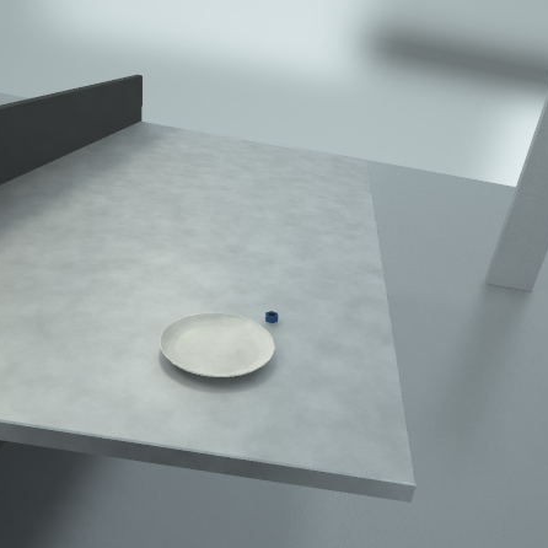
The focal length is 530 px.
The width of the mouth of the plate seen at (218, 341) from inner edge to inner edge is 0.155 meters.
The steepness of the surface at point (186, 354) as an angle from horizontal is 1°.
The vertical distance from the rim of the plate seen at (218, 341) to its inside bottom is 0.011 meters.
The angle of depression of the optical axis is 26°.
